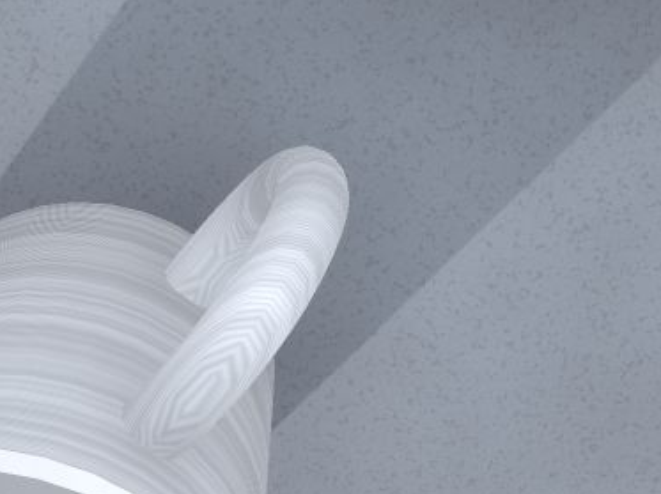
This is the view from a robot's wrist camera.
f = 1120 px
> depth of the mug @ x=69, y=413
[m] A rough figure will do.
Its depth is about 0.14 m.
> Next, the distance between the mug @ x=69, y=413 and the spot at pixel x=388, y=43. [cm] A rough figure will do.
Just about 8 cm.
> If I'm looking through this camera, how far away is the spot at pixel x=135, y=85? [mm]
About 188 mm from the camera.
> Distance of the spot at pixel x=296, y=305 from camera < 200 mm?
yes
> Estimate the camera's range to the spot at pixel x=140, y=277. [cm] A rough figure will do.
18 cm or so.
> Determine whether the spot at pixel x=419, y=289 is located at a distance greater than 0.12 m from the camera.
yes
